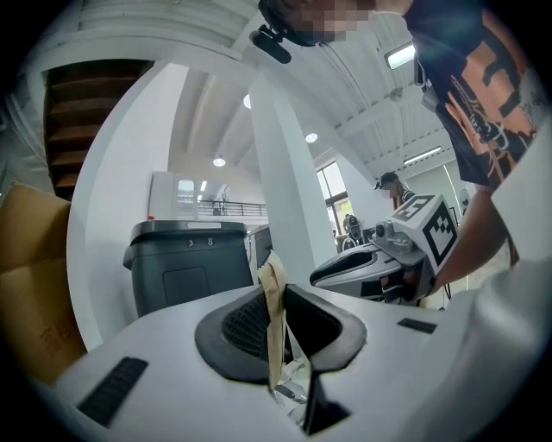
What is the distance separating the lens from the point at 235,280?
536mm

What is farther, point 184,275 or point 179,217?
point 179,217

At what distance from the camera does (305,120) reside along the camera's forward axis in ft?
4.687

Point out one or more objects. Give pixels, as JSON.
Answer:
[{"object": "wrapper", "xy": [273, 285]}]

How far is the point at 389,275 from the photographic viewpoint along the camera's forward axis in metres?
0.098

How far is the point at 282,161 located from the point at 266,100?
0.528 m

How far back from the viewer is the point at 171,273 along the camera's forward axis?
14.16 inches

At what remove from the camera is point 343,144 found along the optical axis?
2.010 metres

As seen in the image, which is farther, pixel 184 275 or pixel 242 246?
pixel 242 246

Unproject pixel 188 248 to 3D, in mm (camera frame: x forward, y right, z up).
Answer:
(430, -333, -105)

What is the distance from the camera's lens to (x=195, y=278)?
1.354 feet

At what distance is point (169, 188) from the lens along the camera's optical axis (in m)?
1.158

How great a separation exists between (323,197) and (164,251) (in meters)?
0.713

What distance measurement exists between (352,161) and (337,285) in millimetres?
3121

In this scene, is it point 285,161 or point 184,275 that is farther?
point 285,161

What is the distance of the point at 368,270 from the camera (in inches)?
4.57

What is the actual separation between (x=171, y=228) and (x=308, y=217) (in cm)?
50.3

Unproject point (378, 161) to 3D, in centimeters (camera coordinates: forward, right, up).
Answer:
(287.1, 277.2, 160.2)
